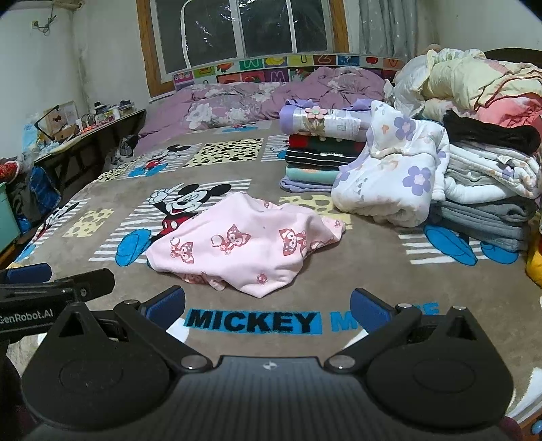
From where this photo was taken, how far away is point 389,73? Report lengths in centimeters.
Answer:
137.6 cm.
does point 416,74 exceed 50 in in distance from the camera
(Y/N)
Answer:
N.
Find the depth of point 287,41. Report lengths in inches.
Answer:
54.3 in.
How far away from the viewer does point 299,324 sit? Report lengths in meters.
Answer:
0.283 m.
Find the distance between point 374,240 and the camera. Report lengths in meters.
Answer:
0.390 m.
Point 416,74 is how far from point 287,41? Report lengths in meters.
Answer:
1.046 m.
